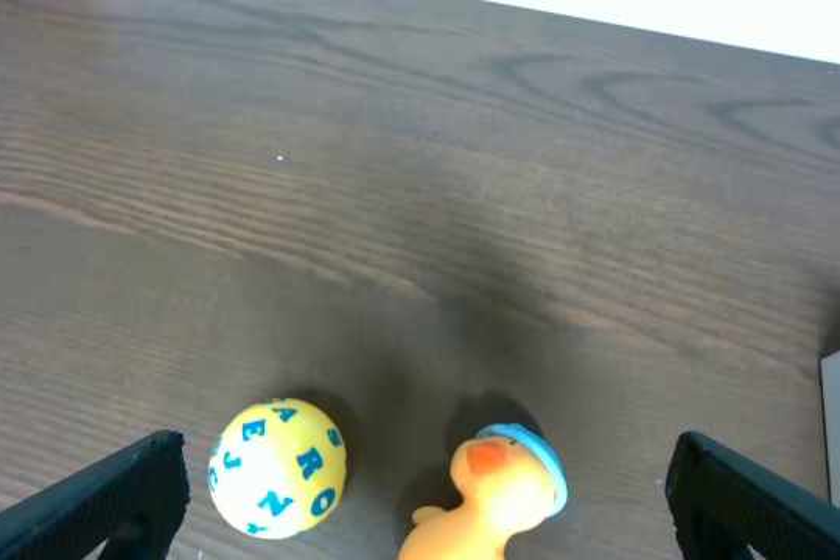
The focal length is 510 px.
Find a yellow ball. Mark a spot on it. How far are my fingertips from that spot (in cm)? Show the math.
Where the fingertips would meet: pixel (415, 460), depth ≈ 9.5 cm
Yellow ball: pixel (280, 453), depth ≈ 22.8 cm
Forward = object depth − fingertip depth = 22.8 − 9.5 = 13.3 cm
Right of the fingertips ≈ -6.2 cm
Down from the fingertips ≈ 4.4 cm
Total distance = √(forward² + right² + down²) = √(13.3² + (-6.2)² + 4.4²) = 15.3 cm
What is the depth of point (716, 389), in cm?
31.9
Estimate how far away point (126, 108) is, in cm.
41.9
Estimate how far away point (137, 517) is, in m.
0.083
